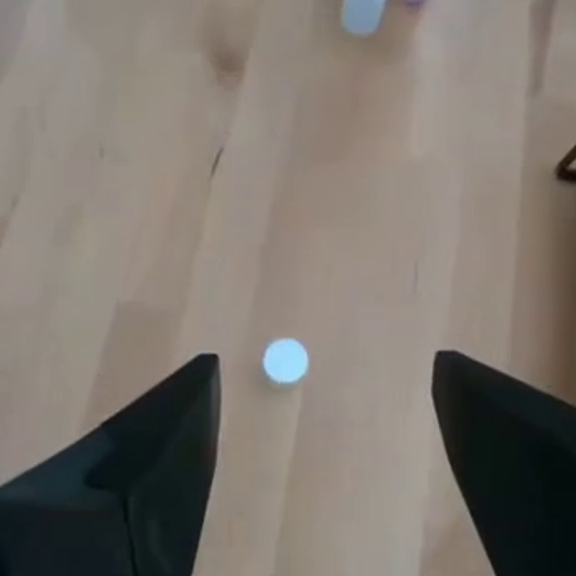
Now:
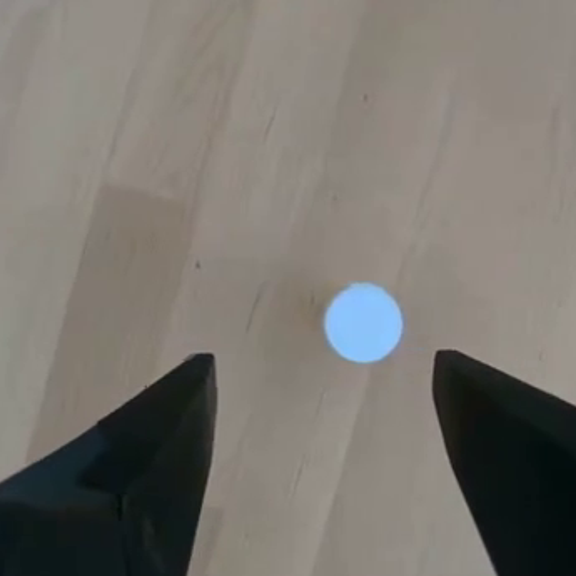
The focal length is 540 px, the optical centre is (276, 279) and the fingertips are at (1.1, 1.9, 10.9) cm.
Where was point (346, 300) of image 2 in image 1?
[275, 346]
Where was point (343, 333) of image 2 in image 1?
[274, 364]
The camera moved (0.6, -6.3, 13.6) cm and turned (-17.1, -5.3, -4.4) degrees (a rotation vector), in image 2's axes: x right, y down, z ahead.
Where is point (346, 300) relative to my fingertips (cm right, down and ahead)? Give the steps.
In image 1: (275, 346)
Lens distortion: small
Corrected for the turn = (275, 346) rotated by (17.1, 5.3, 4.4) degrees = (327, 185)
Shift in y = 185 − 300 = -115 px
Pixels from centre = 185 − 279 = -94 px
Depth = (focal length × move down − pixels from centre × move ahead) / shift = (540 × (-6.3) − (-94) × 13.6) / (-115) = (-3402 − (-1278.4)) / (-115) = -2123.6 / (-115) = 18.5 cm
Right of the camera = (x − centre x) × depth / focal length = (346 − 276) × 18.5 / 540 = 2.4 cm
Down from the camera = (y − centre y) × depth / focal length = (300 − 279) × 18.5 / 540 = 0.7 cm
Offset = (right, down, depth) − fingertips = (2.4, 0.7, 18.5) − (1.1, 1.9, 10.9) = (1.3, -1.2, 7.6) cm
Between the fingers? no
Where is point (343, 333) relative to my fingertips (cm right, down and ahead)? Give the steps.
In image 1: (274, 364)
Lens distortion: small
Corrected for the turn = (274, 364) rotated by (17.1, 5.3, 4.4) degrees = (324, 203)
Shift in y = 203 − 333 = -130 px
Pixels from centre = 203 − 279 = -76 px
Depth = (focal length × move down − pixels from centre × move ahead) / shift = (540 × (-6.3) − (-76) × 13.6) / (-130) = (-3402 − (-1033.6)) / (-130) = -2368.4 / (-130) = 18.2 cm
Right of the camera = (x − centre x) × depth / focal length = (343 − 276) × 18.2 / 540 = 2.3 cm
Down from the camera = (y − centre y) × depth / focal length = (333 − 279) × 18.2 / 540 = 1.8 cm
Offset = (right, down, depth) − fingertips = (2.3, 1.8, 18.2) − (1.1, 1.9, 10.9) = (1.2, -0.1, 7.3) cm
Between the fingers? no
